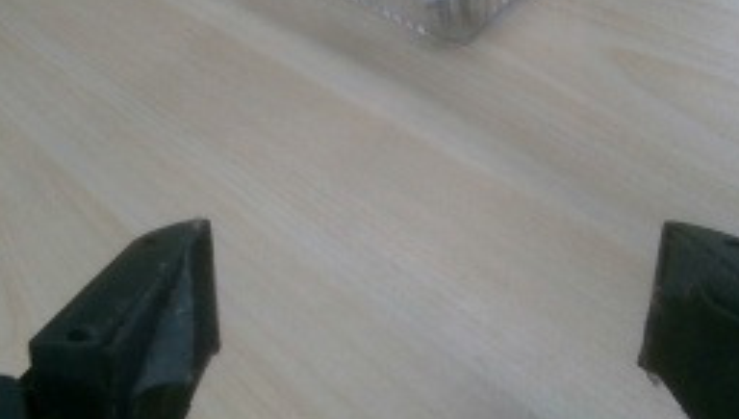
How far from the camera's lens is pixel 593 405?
14.4cm

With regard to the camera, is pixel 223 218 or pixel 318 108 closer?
pixel 223 218

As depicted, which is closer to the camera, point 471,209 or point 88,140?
point 471,209

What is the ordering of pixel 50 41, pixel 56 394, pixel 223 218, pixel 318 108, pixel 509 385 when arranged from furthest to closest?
pixel 50 41 → pixel 318 108 → pixel 223 218 → pixel 509 385 → pixel 56 394

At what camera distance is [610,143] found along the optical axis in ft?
0.61

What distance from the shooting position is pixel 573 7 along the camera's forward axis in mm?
223

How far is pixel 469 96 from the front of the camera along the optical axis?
0.21m

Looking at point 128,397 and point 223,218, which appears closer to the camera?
point 128,397

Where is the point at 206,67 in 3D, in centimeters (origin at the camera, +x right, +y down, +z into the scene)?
(-6.2, -5.4, 24.1)

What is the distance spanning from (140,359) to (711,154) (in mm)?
165

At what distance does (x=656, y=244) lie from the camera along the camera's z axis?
0.16 meters

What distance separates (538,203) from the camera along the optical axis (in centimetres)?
17.8

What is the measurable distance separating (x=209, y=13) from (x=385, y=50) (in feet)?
0.27

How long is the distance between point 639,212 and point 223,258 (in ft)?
0.39

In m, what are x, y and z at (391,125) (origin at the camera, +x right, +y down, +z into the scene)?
(0.007, -0.027, 0.206)

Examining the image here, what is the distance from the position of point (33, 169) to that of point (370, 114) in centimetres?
12.4

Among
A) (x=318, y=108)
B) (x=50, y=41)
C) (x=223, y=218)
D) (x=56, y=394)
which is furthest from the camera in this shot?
(x=50, y=41)

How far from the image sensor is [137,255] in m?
0.09

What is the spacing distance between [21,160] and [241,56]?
0.09 m

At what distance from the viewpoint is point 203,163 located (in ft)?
0.69

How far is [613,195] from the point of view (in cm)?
17.5

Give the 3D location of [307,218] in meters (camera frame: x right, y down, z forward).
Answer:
(-0.019, 0.003, 0.190)

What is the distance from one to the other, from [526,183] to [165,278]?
0.13 m
